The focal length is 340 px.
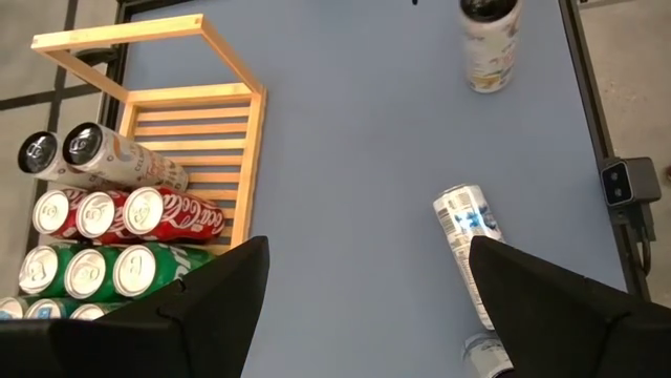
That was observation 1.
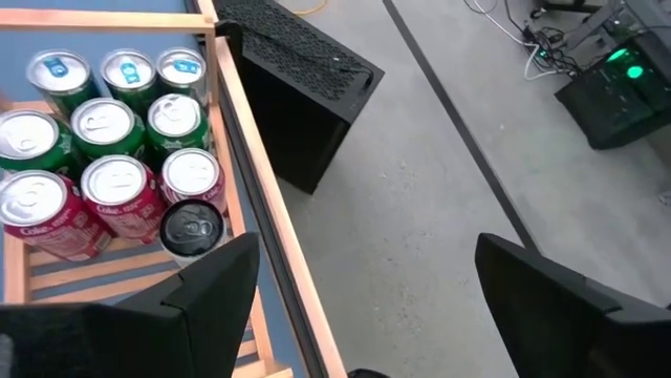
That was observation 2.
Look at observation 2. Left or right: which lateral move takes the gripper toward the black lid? Left.
